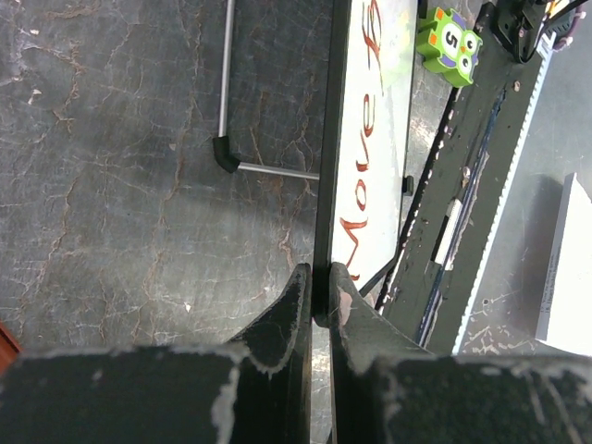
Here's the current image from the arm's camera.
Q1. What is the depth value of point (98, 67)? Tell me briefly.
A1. The camera sees point (98, 67) at a depth of 239 mm.

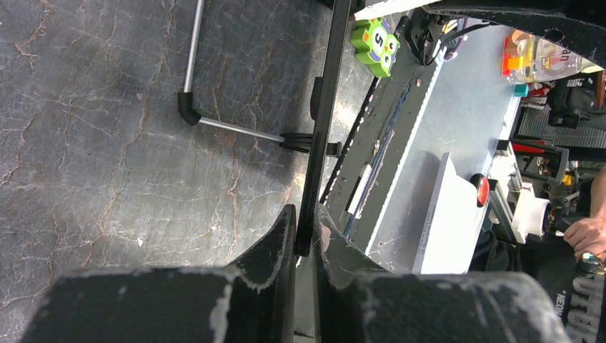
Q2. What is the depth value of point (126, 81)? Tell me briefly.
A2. The camera sees point (126, 81) at a depth of 207 mm.

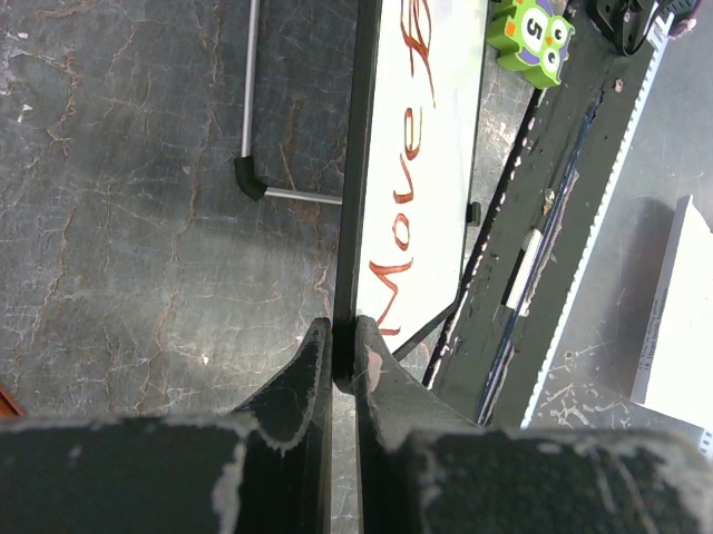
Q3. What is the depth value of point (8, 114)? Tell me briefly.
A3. The camera sees point (8, 114) at a depth of 213 mm.

